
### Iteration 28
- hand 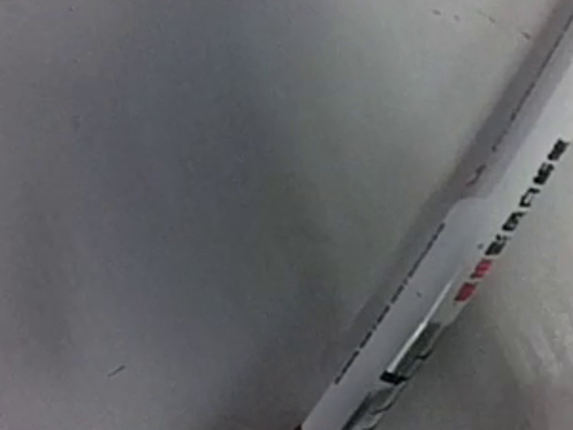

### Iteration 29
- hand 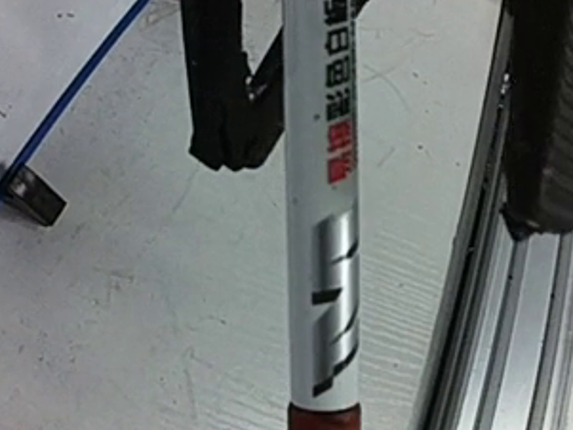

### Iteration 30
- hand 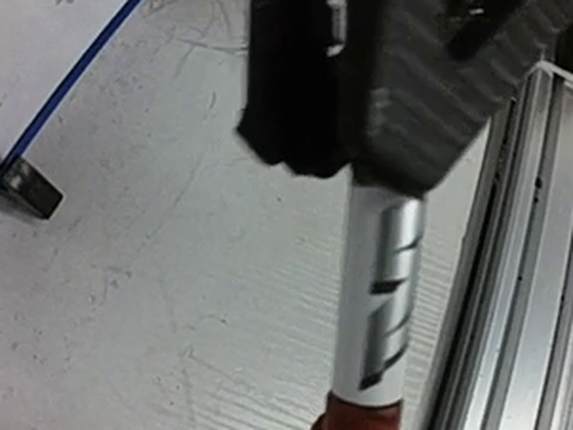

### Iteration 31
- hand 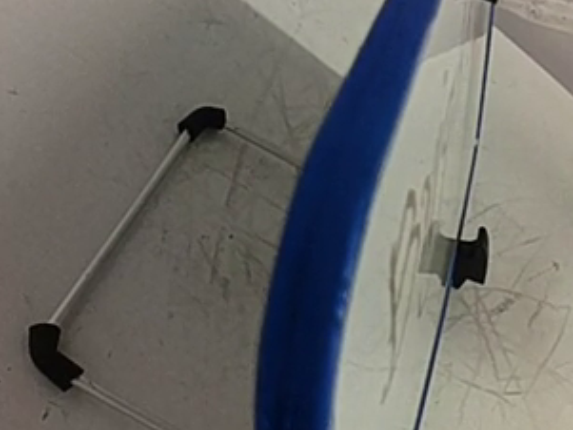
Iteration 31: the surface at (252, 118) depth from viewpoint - 34 cm
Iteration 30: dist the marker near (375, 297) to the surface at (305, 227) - 24 cm
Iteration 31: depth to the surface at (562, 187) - 45 cm
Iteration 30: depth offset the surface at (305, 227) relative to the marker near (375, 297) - 24 cm
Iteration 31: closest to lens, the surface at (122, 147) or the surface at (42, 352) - The surface at (42, 352)
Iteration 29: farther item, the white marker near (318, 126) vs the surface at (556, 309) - The surface at (556, 309)
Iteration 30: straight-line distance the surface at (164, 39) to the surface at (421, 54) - 29 cm
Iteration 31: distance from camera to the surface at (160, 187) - 29 cm
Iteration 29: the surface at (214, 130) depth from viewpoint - 12 cm
